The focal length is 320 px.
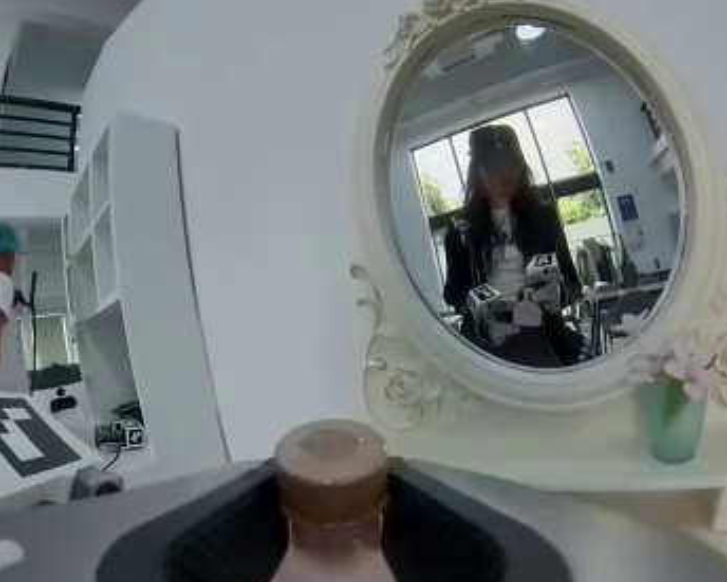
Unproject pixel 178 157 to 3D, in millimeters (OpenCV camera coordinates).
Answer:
(-661, -490, 1004)

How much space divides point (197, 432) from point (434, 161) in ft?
3.30

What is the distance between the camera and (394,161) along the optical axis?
55.0cm

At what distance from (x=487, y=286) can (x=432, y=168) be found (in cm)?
22.0

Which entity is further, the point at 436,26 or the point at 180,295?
the point at 180,295

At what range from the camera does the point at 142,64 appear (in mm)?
1226

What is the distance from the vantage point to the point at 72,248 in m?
1.15

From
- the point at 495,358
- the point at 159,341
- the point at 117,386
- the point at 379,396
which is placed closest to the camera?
the point at 495,358

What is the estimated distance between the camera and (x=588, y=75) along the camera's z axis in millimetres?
392

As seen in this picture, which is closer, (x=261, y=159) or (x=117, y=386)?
(x=261, y=159)

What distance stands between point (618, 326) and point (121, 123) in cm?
138.6

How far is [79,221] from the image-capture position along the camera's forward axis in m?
1.18

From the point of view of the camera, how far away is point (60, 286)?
228.8 cm

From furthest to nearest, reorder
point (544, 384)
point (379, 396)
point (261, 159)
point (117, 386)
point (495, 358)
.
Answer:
point (117, 386) → point (261, 159) → point (379, 396) → point (495, 358) → point (544, 384)

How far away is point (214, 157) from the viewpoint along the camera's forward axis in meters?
0.85

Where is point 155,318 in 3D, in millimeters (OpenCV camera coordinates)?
(-630, 81, 853)

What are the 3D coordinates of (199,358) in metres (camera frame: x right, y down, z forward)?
(-0.537, 0.222, 0.957)

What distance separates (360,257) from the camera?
555 millimetres

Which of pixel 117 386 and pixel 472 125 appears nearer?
pixel 472 125

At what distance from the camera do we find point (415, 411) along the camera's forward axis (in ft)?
1.71

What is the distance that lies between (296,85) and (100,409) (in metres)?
1.50

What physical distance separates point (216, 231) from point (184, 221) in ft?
0.76

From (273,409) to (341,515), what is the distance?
775 millimetres
